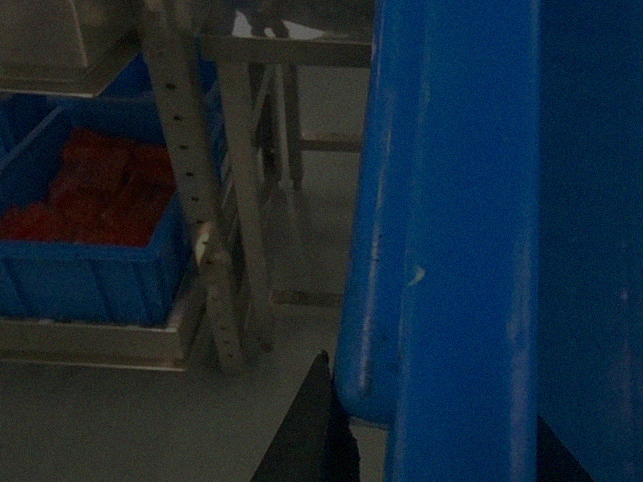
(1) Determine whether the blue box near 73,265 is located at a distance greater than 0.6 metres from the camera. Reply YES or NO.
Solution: YES
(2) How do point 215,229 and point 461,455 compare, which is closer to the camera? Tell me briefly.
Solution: The nearer to the camera, of point 215,229 and point 461,455, is point 461,455.
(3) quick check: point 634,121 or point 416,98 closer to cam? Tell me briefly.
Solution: The nearer to the camera, of point 634,121 and point 416,98, is point 416,98.
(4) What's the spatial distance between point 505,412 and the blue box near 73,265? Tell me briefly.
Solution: The Euclidean distance from point 505,412 to the blue box near 73,265 measures 0.932 metres.
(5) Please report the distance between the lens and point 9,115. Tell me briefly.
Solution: The depth of point 9,115 is 1.301 metres.
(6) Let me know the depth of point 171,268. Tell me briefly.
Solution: Point 171,268 is at a depth of 0.971 metres.
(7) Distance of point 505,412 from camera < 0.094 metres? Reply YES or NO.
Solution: YES
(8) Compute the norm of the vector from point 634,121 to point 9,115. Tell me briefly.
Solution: The Euclidean distance from point 634,121 to point 9,115 measures 1.342 metres.
